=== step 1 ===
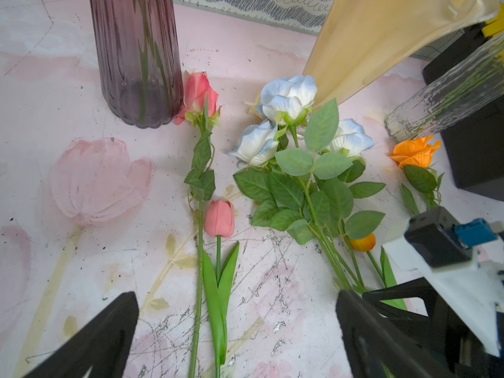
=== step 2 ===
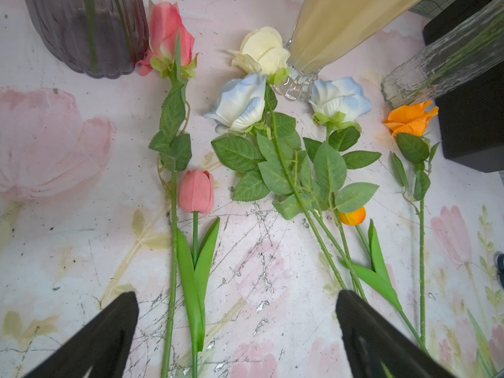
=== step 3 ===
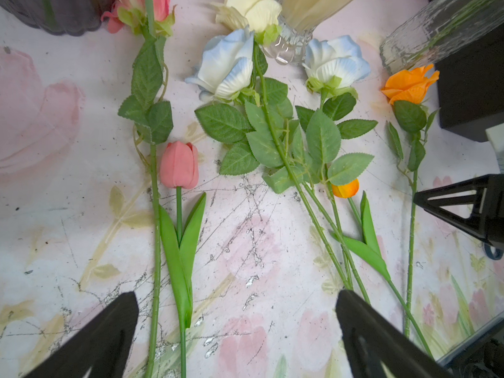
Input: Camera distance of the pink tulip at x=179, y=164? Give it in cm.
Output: Roughly 19 centimeters
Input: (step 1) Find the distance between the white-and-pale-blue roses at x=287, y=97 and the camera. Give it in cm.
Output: Roughly 26 centimeters
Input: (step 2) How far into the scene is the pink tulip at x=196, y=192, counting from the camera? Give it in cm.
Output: Roughly 21 centimeters
